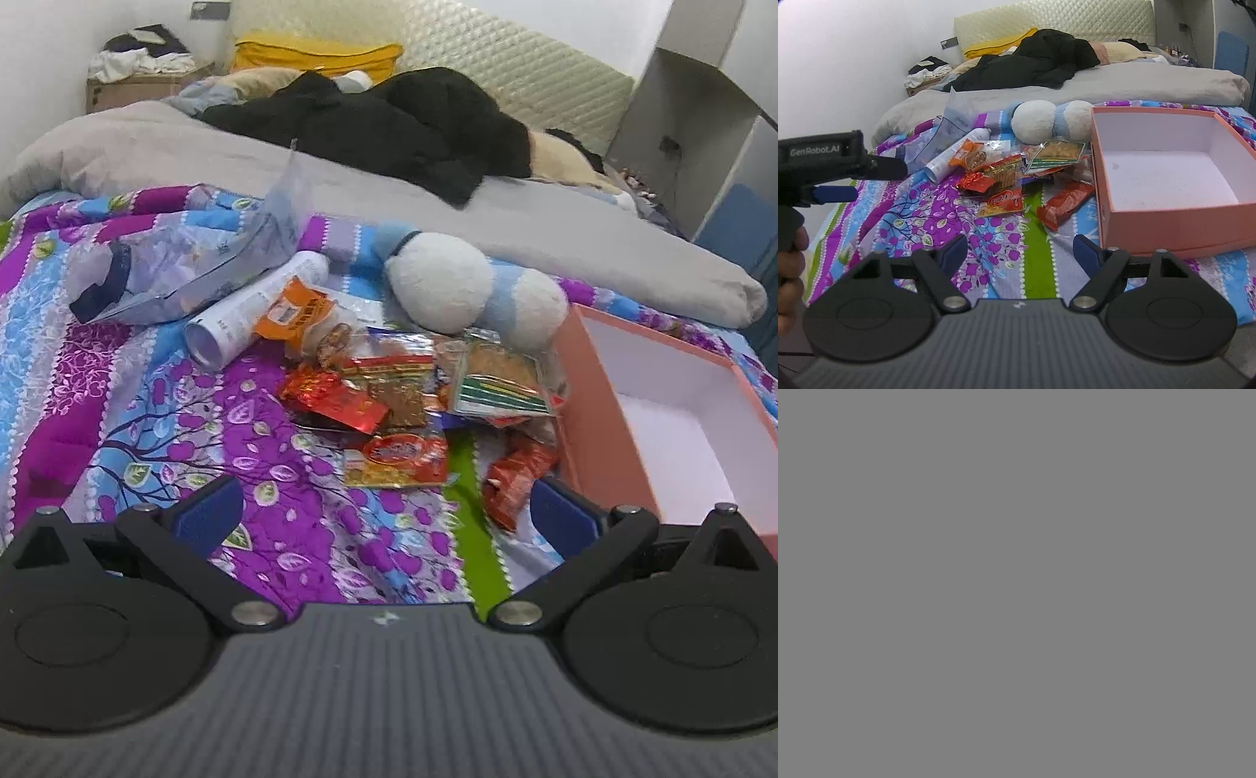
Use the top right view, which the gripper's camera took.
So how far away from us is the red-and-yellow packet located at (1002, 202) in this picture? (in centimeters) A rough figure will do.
42

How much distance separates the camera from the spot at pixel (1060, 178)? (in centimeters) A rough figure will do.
46

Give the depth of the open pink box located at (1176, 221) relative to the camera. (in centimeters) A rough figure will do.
22

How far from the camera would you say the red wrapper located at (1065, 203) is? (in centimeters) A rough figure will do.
40

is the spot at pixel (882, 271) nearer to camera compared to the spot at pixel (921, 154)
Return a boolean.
true

